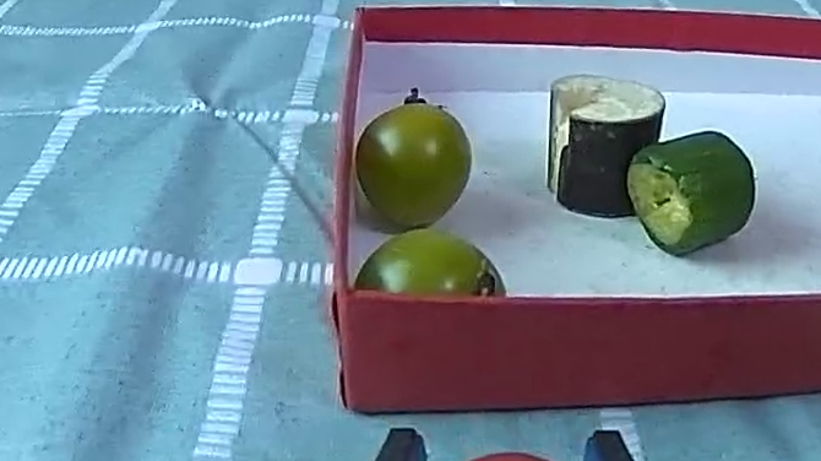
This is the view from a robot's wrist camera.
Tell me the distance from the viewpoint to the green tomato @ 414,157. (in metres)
0.258 metres.
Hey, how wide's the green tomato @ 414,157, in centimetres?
3.5 centimetres.
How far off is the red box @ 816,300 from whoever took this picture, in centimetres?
19.8 centimetres.
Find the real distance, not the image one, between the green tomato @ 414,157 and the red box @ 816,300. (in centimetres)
11.9 centimetres.
